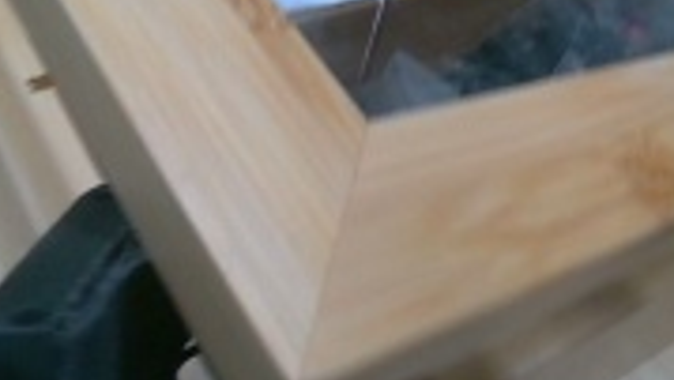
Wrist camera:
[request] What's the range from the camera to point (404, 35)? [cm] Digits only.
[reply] 17.8
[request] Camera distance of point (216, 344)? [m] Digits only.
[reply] 0.077
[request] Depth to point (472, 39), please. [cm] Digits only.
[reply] 19.0
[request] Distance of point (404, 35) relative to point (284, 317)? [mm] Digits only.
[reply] 117
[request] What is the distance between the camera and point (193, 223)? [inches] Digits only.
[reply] 3.0
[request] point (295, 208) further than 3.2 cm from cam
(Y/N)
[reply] Y.
